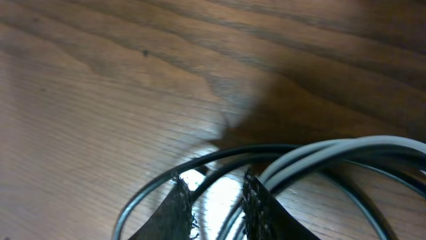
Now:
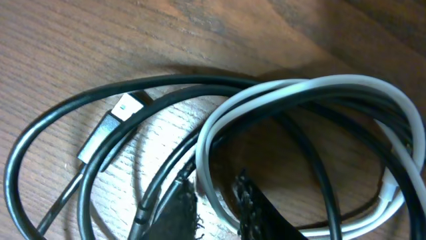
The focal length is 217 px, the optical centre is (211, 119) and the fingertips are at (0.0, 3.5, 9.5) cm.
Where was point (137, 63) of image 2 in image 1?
[191, 140]
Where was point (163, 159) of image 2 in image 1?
[223, 215]
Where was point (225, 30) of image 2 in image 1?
[257, 106]
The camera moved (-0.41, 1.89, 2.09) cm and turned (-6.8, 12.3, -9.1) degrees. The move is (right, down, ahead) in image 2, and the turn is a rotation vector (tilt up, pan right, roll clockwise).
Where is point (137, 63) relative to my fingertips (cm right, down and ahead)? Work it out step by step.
In image 1: (191, 140)
Lens distortion: small
Corrected for the turn = (191, 140) rotated by (6.8, -12.3, 9.1) degrees = (141, 107)
Disparity in y = 107 − 63 = 44 px
Pixels from centre = 107 − 119 = -12 px
Depth = (focal length × move down − pixels from centre × move ahead) ÷ disparity = (217 × 1.89 − (-12) × 2.09) ÷ 44 = (410.13 − (-25.08)) ÷ 44 = 435.21 ÷ 44 = 9.9 cm
Right of the camera = (x − centre x) × depth ÷ focal length = (137 − 211) × 9.9 ÷ 217 = -3.4 cm
Down from the camera = (y − centre y) × depth ÷ focal length = (63 − 119) × 9.9 ÷ 217 = -2.6 cm
From the fingertips = (right, down, depth) − fingertips = (-3.4, -2.6, 9.9) − (0.0, 3.5, 9.5) = (-3.4, -6.1, 0.4) cm
Is that point where the fingertips would close? no
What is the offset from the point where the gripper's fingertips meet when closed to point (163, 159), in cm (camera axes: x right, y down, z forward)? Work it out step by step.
In image 1: (223, 215)
Lens distortion: small
Corrected for the turn = (223, 215) rotated by (6.8, -12.3, 9.1) degrees = (164, 184)
Disparity in y = 184 − 159 = 25 px
Pixels from centre = 184 − 119 = 65 px
Depth = (focal length × move down − pixels from centre × move ahead) ÷ disparity = (217 × 1.89 − 65 × 2.09) ÷ 25 = (410.13 − 135.85) ÷ 25 = 274.28 ÷ 25 = 11.0 cm
Right of the camera = (x − centre x) × depth ÷ focal length = (163 − 211) × 11.0 ÷ 217 = -2.4 cm
Down from the camera = (y − centre y) × depth ÷ focal length = (159 − 119) × 11.0 ÷ 217 = 2.0 cm
From the fingertips = (right, down, depth) − fingertips = (-2.4, 2.0, 11.0) − (0.0, 3.5, 9.5) = (-2.4, -1.5, 1.5) cm
Is that point where the fingertips would close? no
